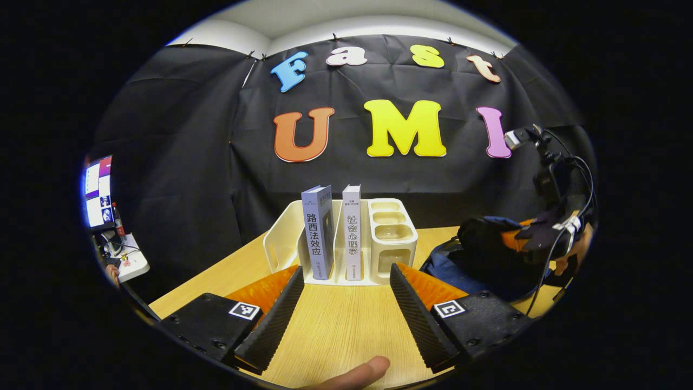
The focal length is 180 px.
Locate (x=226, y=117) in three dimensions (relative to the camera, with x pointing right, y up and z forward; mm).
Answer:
(-663, 499, 679)

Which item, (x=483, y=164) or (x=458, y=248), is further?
(x=483, y=164)

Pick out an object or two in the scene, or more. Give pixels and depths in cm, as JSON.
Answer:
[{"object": "white bookshelf", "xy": [392, 233], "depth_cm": 38.3}]

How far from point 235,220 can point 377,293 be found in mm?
814

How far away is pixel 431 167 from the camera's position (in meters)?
0.64

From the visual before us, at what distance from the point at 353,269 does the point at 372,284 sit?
0.199ft

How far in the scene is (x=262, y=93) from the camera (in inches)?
28.15

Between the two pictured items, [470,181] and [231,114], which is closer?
[470,181]

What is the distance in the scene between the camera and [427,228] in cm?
66.6

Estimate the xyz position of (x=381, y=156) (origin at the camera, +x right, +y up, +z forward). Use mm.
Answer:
(148, 190, 684)

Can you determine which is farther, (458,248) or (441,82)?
(441,82)

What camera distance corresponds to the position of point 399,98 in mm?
618

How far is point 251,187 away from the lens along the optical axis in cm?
78.4

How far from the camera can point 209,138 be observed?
2.024 ft

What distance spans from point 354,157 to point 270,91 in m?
0.66

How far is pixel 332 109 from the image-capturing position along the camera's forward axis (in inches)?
27.22

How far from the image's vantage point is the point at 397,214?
434 millimetres

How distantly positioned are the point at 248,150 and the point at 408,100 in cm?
81.5
